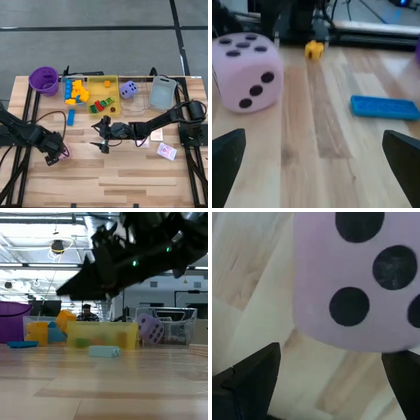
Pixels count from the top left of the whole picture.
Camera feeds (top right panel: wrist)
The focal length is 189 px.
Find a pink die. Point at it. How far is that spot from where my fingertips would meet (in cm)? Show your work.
Where the fingertips would meet: at (316, 137), depth ≈ 10.9 cm
Pink die: at (245, 70), depth ≈ 20.7 cm
Forward = object depth − fingertip depth = 20.7 − 10.9 = 9.8 cm
Right of the fingertips ≈ -6.8 cm
Down from the fingertips ≈ -5.6 cm
Straight-line distance = √(forward² + right² + down²) = √(9.8² + (-6.8)² + (-5.6)²) = 13.2 cm
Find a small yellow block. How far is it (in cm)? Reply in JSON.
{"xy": [313, 50], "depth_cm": 36.9}
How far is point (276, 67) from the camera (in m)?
0.221
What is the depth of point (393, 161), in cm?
9.7
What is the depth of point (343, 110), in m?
0.275
